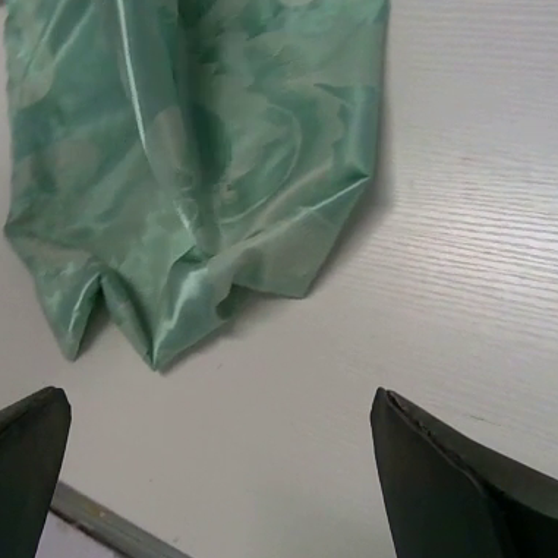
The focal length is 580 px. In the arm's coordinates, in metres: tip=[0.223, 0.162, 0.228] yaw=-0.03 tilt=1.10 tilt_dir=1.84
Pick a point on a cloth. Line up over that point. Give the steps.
Cloth: pixel (202, 183)
Going straight down, the gripper lands at: (416, 411)
Gap right in the picture ~ -0.138 m
Gap up in the picture ~ 0.159 m
Picture right, in the arm's axes = (cos(yaw), sin(yaw)) = (cos(-0.03), sin(-0.03)) = (1.000, -0.030)
Picture up, in the arm's axes = (-sin(yaw), cos(yaw)) = (0.030, 1.000)
Move = gap right * picture right + gap up * picture up = -0.138 * (1.000, -0.030) + 0.159 * (0.030, 1.000) = (-0.133, 0.163) m
Target = tip + move = (0.223, 0.162) + (-0.133, 0.163) = (0.090, 0.325) m
Length of the move = sqrt((-0.133)**2 + 0.163**2) = 0.210 m
Lined up already (within 0.02 m)? 0.210 >= 0.02, so no
